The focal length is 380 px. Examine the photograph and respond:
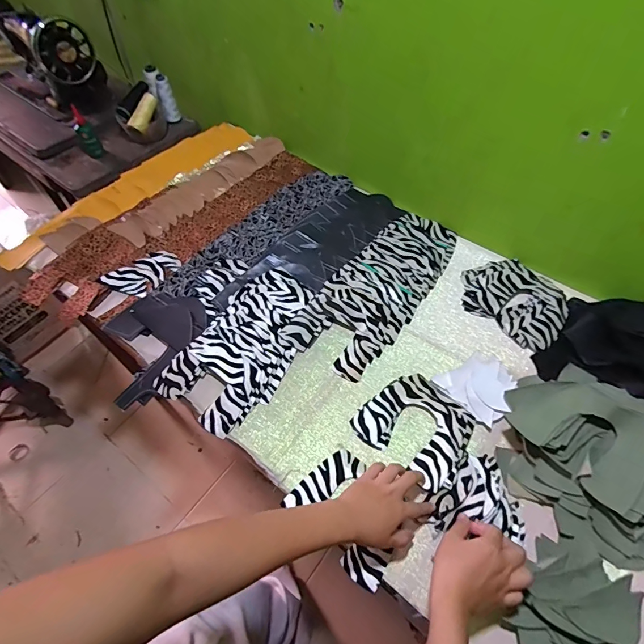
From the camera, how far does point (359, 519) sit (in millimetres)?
434

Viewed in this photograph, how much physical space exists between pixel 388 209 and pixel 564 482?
1.983ft

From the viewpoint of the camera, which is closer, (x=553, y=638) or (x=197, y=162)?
(x=553, y=638)

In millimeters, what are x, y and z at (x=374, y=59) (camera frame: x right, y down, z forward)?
(97, -485, 705)

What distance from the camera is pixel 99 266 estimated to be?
30.15 inches

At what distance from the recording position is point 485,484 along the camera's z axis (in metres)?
0.51

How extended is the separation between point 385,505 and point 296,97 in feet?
2.86

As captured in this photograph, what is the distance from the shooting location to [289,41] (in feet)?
2.67

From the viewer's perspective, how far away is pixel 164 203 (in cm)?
86.3

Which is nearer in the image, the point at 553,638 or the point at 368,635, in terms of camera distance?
the point at 553,638

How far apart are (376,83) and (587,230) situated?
18.66 inches

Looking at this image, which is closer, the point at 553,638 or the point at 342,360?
the point at 553,638

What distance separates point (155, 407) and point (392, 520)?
118.3cm

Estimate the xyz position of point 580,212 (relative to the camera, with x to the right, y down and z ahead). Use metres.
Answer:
(0.455, -0.192, 0.672)

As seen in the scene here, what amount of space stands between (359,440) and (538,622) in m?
0.29

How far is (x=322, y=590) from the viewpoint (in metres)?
1.09

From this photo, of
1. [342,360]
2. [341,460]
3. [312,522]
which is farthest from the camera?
[342,360]

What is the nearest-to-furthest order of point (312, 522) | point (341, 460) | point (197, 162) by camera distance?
1. point (312, 522)
2. point (341, 460)
3. point (197, 162)

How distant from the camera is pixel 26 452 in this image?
4.418 feet

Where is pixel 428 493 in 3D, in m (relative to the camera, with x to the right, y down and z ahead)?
(0.148, 0.239, 0.531)

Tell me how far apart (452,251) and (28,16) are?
4.159 feet

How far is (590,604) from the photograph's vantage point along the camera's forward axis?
0.43 m

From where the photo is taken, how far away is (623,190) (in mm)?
609
